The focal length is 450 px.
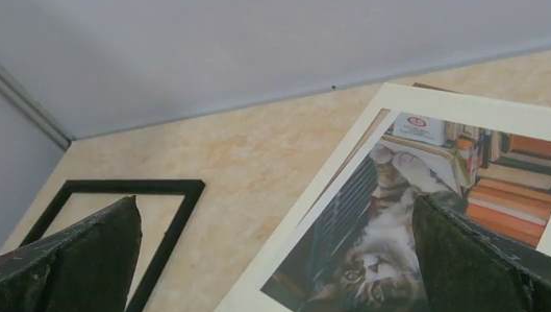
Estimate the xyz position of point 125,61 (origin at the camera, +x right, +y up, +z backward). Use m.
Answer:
(-0.267, 0.169, -0.805)

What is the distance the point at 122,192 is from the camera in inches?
31.05

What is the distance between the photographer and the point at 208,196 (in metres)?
0.68

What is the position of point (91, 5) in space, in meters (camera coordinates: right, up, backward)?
(-0.300, 0.244, -0.731)

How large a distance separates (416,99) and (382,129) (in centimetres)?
6.7

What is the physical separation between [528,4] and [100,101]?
765 millimetres

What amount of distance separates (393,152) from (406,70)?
165 millimetres

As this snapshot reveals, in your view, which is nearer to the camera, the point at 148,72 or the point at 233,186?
the point at 233,186

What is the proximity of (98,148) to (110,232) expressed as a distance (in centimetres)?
86.8

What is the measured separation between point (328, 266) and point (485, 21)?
38.5cm

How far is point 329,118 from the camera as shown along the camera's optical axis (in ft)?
2.23

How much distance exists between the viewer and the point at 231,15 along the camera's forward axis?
2.229 ft

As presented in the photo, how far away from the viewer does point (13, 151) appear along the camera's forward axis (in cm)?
94.0

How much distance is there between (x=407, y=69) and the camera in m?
0.68

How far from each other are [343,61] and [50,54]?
0.55m

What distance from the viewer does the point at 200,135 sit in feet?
2.62

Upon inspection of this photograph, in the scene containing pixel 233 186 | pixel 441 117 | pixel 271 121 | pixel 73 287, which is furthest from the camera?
pixel 271 121

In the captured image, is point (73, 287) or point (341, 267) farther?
point (341, 267)

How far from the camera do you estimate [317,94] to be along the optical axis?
73.1 cm

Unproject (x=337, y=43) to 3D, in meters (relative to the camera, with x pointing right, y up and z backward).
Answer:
(0.094, 0.170, -0.673)

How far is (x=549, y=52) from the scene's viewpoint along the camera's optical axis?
1.888ft

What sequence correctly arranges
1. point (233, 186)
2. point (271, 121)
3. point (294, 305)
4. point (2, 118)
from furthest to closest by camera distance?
point (2, 118), point (271, 121), point (233, 186), point (294, 305)

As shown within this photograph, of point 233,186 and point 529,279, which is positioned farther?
point 233,186
